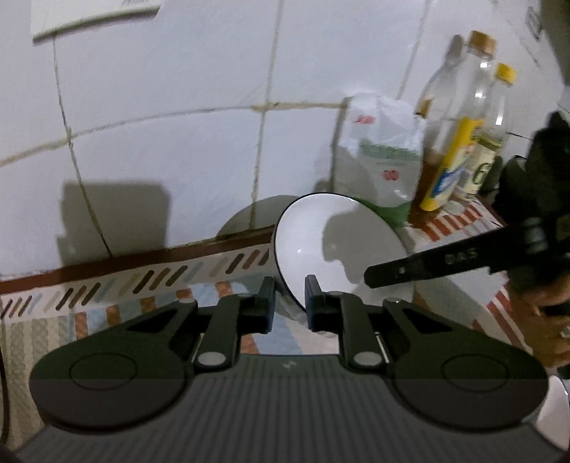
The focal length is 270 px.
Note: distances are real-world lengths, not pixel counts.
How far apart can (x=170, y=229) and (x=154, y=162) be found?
0.229 feet

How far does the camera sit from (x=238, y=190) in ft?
0.76

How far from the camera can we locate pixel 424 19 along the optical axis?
174 millimetres

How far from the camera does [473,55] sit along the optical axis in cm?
19.3

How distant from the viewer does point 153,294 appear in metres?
0.19

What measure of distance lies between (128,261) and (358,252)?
205mm

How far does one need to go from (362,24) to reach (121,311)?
30.0cm

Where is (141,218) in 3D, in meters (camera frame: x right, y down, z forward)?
(-0.122, -0.001, 0.199)

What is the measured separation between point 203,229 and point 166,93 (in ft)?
0.44

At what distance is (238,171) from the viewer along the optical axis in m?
0.22

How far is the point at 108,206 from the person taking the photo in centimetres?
17.5

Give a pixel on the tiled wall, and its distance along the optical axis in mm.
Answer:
(178, 124), 163 mm

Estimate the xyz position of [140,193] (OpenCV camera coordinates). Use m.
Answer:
(-0.114, -0.021, 0.184)

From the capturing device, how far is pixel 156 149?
0.17 m

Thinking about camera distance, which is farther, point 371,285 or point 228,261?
point 228,261

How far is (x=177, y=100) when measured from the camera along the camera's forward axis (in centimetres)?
15.2

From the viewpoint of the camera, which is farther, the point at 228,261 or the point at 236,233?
the point at 236,233

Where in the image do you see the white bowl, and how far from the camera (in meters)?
[338,245], 0.219 meters
